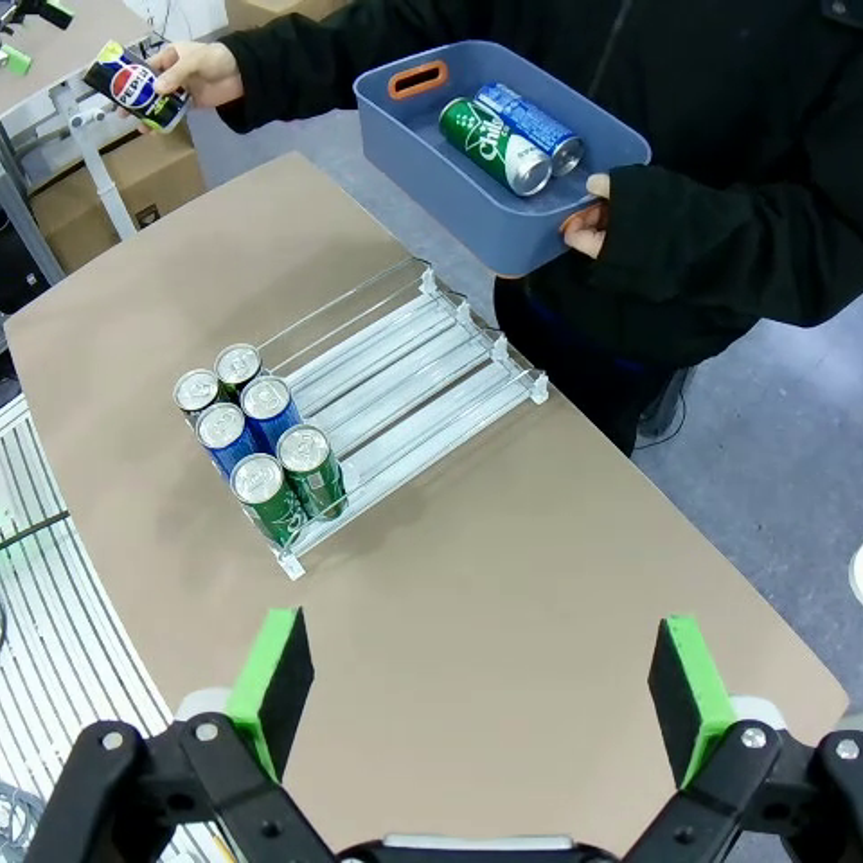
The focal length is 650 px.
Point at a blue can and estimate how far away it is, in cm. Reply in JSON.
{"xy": [265, 400], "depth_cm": 62.7}
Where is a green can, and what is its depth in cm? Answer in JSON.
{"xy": [473, 126], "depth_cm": 60.7}
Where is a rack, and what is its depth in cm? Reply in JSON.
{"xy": [396, 369], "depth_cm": 81.0}
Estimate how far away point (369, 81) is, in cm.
58.7
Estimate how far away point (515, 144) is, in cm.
58.2
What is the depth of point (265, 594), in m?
0.675
